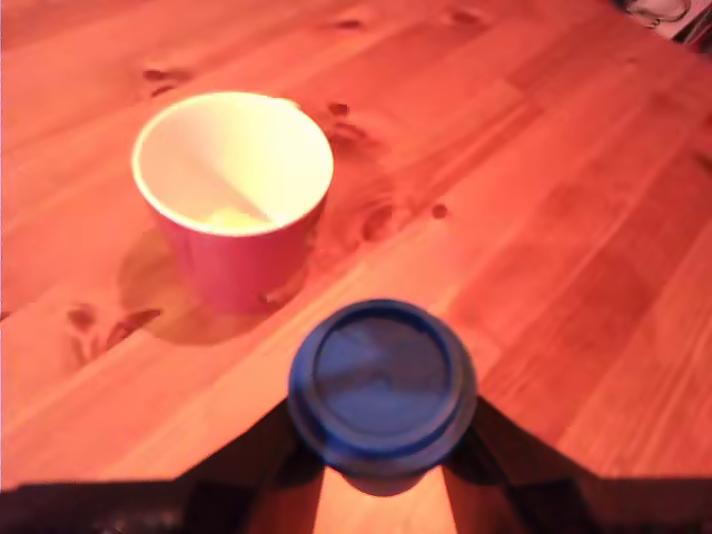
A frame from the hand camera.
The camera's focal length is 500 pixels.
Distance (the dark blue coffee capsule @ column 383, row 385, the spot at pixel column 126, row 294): 206mm
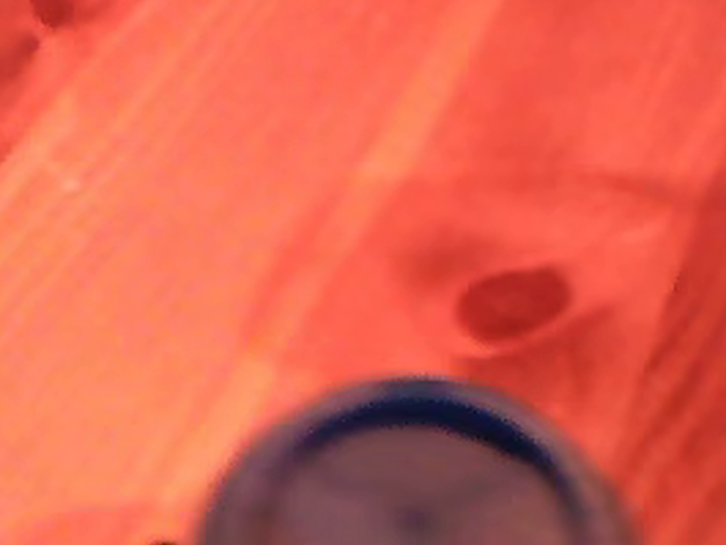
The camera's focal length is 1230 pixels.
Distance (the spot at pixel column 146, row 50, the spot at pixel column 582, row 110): 67mm
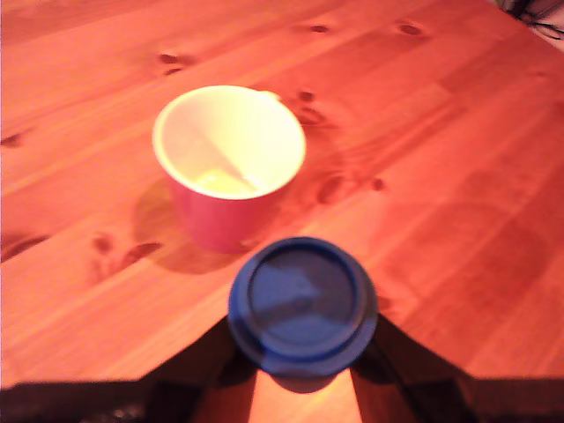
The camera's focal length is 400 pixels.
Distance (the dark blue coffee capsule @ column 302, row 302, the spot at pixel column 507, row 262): 270mm
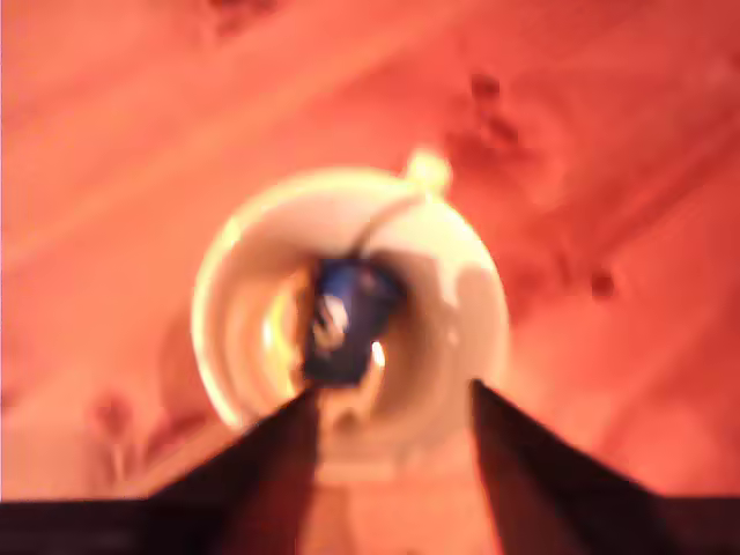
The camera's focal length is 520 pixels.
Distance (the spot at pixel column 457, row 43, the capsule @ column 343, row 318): 160mm
